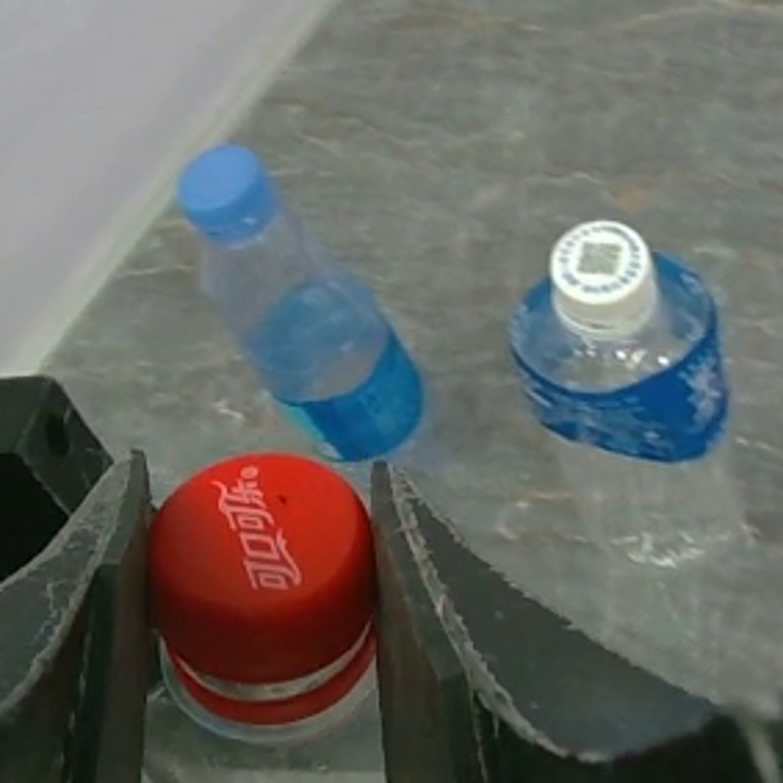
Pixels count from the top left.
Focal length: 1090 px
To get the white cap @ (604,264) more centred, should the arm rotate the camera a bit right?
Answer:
yes
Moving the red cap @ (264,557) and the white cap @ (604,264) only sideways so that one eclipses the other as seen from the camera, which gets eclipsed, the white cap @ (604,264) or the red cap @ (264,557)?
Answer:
the white cap
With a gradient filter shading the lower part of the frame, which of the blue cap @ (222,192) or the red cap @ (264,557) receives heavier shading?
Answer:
the red cap
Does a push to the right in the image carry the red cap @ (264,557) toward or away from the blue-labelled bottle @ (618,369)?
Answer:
toward
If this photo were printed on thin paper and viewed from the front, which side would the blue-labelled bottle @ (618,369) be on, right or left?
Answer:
right
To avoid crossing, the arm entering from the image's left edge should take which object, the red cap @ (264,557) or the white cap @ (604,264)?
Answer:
the red cap
